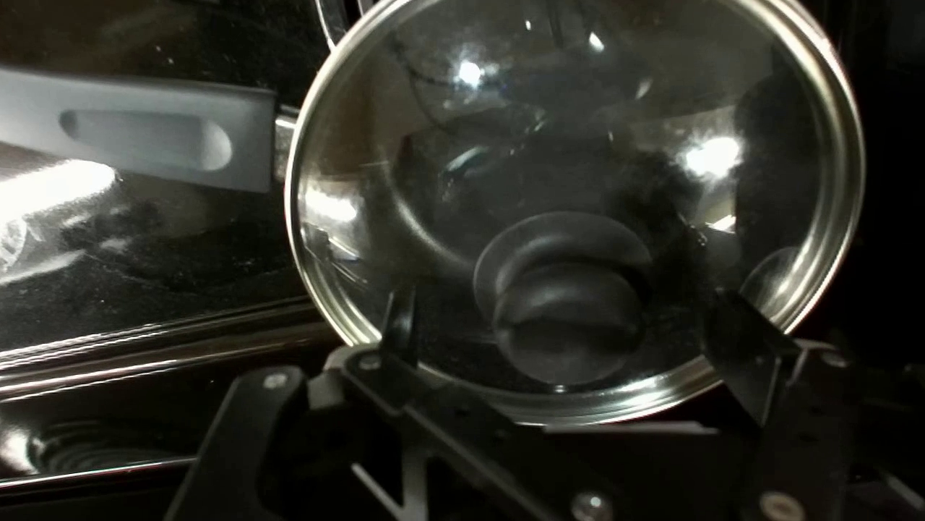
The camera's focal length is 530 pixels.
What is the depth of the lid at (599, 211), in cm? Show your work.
Real span ~ 18.9 cm
Edges: (289, 211), (858, 211)
Apparent span = 858 - 289 = 569 px
Depth = focal length * real span / apparent span = 530 * 18.9 / 569 = 17.6 cm
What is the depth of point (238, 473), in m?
0.08
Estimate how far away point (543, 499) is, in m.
0.07
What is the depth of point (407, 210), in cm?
20.0
